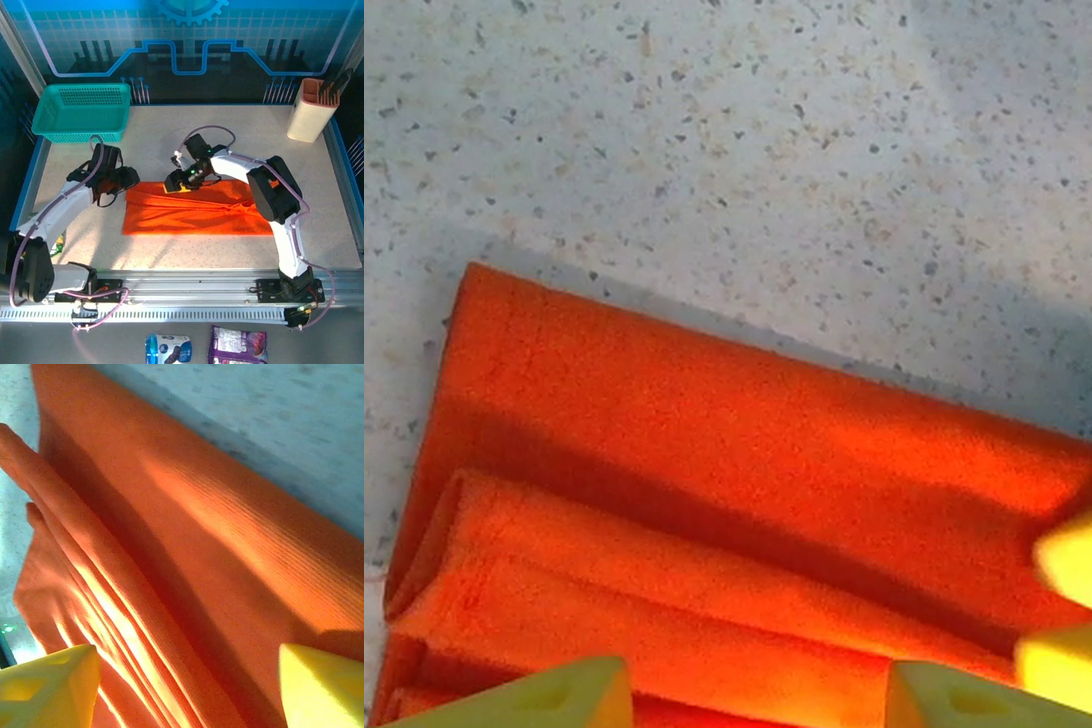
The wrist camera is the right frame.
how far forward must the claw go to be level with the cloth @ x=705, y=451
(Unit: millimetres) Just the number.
110

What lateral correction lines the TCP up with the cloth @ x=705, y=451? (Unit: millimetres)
left 14

